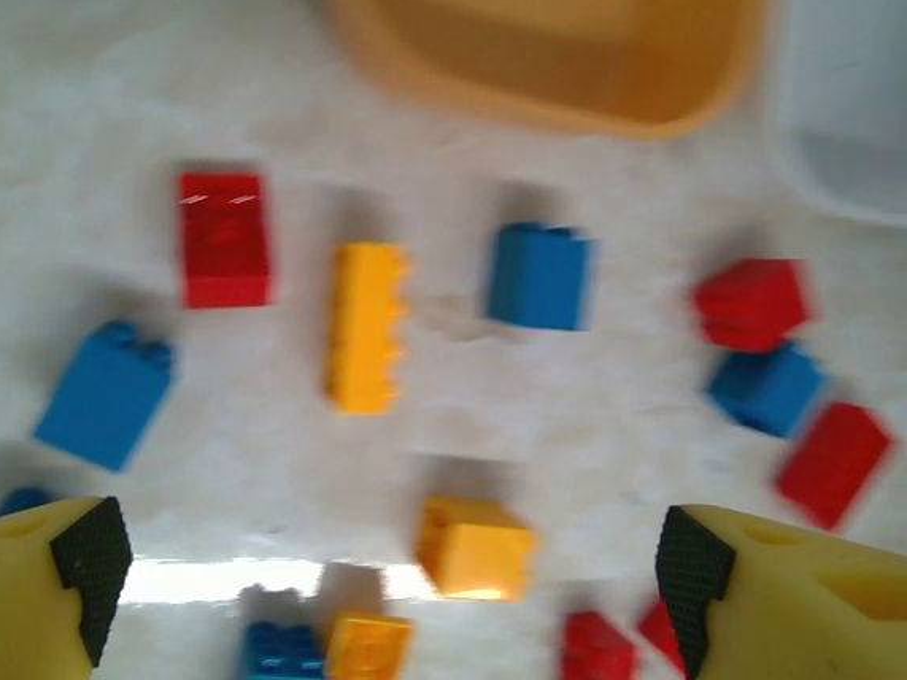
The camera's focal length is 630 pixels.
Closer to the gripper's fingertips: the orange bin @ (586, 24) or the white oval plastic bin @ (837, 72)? orange bin
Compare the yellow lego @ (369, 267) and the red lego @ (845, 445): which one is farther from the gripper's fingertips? red lego
